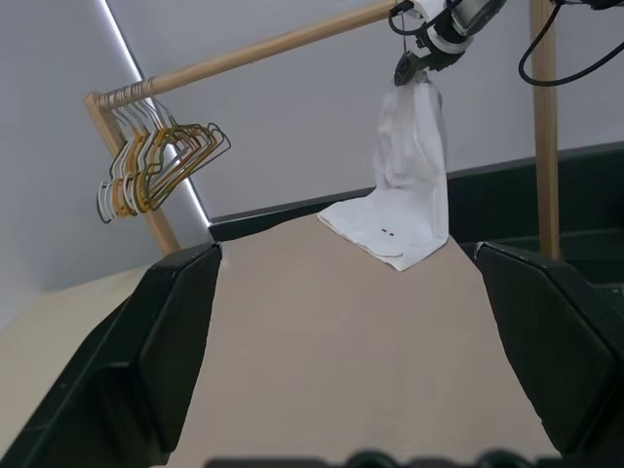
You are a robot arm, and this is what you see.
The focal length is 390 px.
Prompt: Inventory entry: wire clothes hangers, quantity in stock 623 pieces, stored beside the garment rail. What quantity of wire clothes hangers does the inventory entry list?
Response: 623 pieces

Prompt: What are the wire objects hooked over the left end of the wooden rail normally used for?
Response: Hanging up clothes

Prompt: Can you tell how far the spot at (408, 184) is from the camera?
Response: 645 mm

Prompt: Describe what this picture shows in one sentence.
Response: Between a gripper's black jaws, a robot arm holds a white cloth over a plain beige surface, beside a wooden rail with wire hangers at its left end.

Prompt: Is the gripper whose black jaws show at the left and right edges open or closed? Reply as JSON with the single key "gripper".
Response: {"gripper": "open"}

